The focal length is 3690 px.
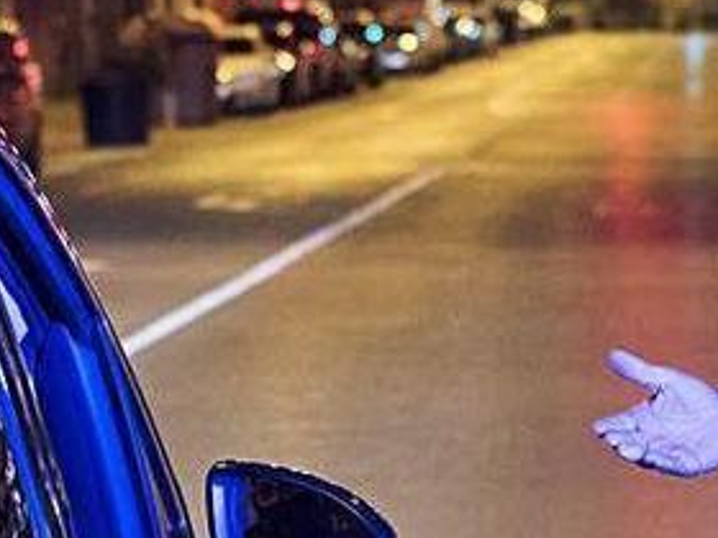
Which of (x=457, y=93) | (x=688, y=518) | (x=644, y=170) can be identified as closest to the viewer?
(x=688, y=518)

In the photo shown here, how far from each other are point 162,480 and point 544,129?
4812 centimetres

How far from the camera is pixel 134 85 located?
46354mm

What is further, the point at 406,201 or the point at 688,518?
the point at 406,201

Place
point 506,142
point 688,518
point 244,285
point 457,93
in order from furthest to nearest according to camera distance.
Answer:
1. point 457,93
2. point 506,142
3. point 244,285
4. point 688,518

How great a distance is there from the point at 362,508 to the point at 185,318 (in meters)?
16.4

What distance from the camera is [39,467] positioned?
3.82 m

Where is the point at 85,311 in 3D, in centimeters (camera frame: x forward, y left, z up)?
(424, 31, -5)

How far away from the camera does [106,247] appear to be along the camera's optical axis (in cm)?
2684

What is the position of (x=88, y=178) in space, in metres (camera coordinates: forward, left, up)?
(38.55, 2.83, 0.95)

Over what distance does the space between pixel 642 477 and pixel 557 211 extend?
17.9m

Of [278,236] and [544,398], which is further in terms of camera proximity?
[278,236]

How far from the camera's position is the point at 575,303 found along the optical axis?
2138 centimetres

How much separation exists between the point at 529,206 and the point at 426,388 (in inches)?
617

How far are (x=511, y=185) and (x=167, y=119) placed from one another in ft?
61.9

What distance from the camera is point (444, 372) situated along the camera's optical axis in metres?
17.3

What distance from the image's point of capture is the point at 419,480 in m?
13.4

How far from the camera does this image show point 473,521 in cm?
1237

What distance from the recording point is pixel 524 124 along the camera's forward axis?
54.6 m

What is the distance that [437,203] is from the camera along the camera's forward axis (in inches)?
1287

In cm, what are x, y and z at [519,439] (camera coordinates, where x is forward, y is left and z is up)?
(1466, -64, -68)

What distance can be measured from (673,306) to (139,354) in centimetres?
419

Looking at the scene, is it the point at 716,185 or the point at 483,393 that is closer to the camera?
the point at 483,393
